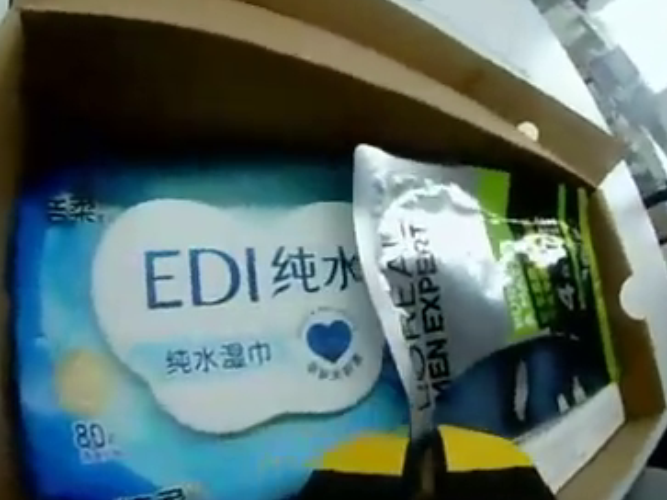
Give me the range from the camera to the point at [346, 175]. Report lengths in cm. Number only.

14.8

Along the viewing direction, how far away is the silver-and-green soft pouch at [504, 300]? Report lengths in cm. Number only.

14.3

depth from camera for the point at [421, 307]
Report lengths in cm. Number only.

13.0

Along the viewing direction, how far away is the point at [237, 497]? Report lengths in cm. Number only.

10.3

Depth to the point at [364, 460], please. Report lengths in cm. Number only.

8.9

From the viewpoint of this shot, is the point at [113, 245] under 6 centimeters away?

no

